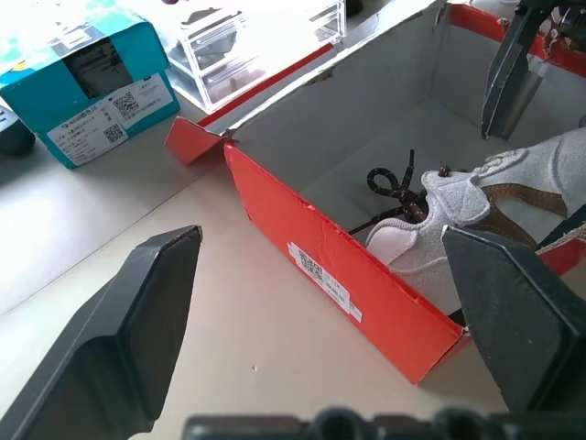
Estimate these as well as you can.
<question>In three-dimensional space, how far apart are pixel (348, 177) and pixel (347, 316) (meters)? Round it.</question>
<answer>0.12 m</answer>
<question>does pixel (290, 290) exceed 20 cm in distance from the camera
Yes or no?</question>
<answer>Yes</answer>
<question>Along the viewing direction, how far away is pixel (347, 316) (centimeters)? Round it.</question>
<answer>22 cm</answer>
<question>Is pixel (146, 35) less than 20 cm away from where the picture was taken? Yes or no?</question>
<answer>No</answer>
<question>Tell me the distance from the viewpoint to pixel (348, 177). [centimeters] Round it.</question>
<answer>29 cm</answer>
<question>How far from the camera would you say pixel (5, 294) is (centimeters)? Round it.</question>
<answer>28 cm</answer>
